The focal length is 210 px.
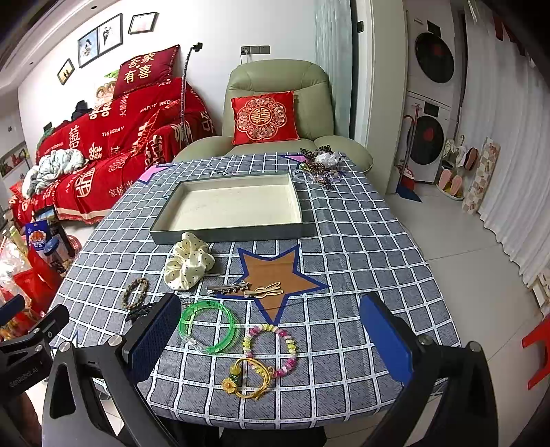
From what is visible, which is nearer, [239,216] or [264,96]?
[239,216]

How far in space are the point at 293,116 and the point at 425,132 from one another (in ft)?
4.16

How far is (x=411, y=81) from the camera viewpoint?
106.4cm

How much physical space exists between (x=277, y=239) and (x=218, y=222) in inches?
5.07

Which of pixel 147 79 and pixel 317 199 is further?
pixel 147 79

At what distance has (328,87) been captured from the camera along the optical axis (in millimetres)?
1205

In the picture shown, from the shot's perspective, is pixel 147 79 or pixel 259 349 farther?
pixel 147 79

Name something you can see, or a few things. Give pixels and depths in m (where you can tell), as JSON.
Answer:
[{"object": "green bangle", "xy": [207, 326]}, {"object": "pastel bead bracelet", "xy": [270, 347]}, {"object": "brown braided band", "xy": [135, 292]}, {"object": "empty grey tray", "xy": [234, 236], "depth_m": 0.372}, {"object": "yellow flower hair tie", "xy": [249, 377]}, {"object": "green armchair", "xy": [314, 109], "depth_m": 1.215}]

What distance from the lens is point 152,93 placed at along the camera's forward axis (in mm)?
1294

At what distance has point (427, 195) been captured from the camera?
1.57 meters

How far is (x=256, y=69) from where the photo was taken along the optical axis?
1.18 metres

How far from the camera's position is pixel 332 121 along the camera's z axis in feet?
4.21

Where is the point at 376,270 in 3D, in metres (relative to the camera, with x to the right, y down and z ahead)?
(0.178, 0.058, 0.315)

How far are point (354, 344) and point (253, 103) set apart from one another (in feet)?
4.44

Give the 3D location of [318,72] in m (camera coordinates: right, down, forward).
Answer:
(0.354, -1.178, 1.169)

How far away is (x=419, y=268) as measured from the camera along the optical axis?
30.3cm

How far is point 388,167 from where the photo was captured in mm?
1342

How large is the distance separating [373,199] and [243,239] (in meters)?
0.34
